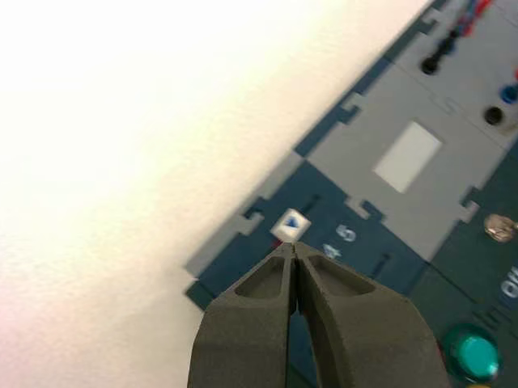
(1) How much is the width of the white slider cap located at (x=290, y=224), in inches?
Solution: Approximately 0.6 in
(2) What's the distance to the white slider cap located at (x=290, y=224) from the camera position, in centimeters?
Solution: Approximately 20.2 cm
